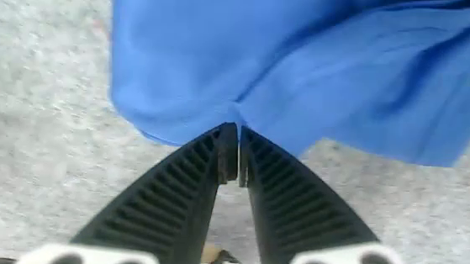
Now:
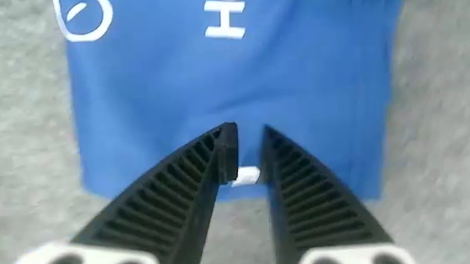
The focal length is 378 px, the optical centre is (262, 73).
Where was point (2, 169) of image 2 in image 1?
[22, 62]
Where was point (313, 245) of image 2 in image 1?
on the gripper
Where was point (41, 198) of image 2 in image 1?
[65, 102]
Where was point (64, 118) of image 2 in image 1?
[104, 16]
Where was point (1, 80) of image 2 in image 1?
out of view
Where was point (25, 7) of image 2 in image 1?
out of view
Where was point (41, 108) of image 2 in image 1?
out of view
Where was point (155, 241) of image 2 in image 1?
on the gripper
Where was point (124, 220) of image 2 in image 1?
on the gripper
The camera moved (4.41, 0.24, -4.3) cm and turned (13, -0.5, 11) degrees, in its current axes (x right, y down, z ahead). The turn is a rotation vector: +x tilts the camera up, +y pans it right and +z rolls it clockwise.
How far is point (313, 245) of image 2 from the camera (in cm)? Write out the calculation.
Match in image 1: it moves with the camera, so can't triangulate
Estimated depth ≈ 8.2 cm
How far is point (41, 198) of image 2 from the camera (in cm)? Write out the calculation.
Match in image 1: (65, 102)
Lens distortion: small
With the camera's turn undone = (65, 102) rotated by (-13, 0.5, -11) degrees = (76, 230)
Parallax in x = 76 - 41 = 35 px
Pixels from centre = 76 - 262 = -186 px
Depth = (focal length * move right - pixels from centre * move ahead) / parallax = (378 * 4.41 - (-186) * (-4.3)) / 35 = (1666.98 - 799.8) / 35 = 867.18 / 35 = 24.8 cm
